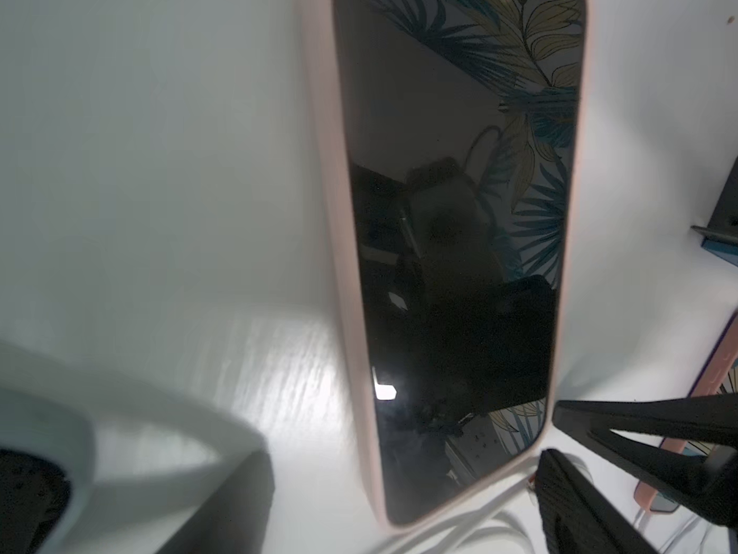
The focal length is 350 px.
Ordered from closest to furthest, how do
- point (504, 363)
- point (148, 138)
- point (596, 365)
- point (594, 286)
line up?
point (148, 138) → point (504, 363) → point (594, 286) → point (596, 365)

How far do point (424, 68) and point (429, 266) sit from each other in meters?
0.042

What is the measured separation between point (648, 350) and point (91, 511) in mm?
232

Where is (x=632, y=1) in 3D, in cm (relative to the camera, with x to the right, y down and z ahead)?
(8.4, -8.2, 10.2)

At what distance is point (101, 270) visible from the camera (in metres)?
0.071

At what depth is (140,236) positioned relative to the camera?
72mm

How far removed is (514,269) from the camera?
0.336 feet

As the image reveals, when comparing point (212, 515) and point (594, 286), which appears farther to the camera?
point (594, 286)

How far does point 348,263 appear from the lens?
0.083 metres

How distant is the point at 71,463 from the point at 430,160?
0.091 metres

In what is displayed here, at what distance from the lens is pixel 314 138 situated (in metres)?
0.078

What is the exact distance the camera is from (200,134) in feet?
0.229

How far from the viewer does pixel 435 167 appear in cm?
8.1

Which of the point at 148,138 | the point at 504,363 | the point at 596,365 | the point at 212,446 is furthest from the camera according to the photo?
the point at 596,365

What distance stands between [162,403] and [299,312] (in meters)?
0.034

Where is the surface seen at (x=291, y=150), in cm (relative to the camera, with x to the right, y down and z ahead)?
(-1.6, -2.5, 7.7)

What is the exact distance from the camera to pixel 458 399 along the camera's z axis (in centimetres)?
10.9

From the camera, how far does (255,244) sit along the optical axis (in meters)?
0.081

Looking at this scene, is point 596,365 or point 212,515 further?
point 596,365

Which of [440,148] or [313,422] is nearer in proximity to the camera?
[440,148]

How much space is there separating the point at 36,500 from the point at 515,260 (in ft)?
0.380

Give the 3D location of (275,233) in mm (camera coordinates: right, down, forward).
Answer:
(-20, -9, 82)
